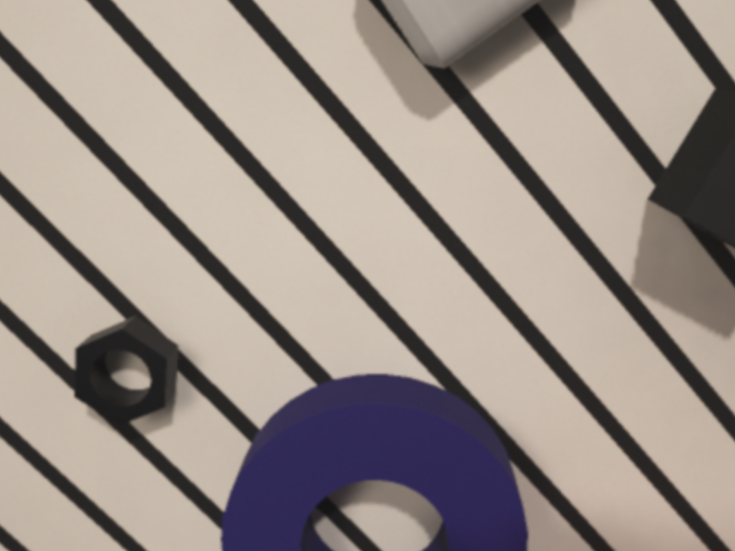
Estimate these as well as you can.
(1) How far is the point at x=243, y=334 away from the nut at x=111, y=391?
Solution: 3.1 centimeters
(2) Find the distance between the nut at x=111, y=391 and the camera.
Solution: 19.3 centimeters
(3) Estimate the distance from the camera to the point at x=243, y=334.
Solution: 19.5 centimeters
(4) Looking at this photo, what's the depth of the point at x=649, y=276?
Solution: 18.8 centimeters
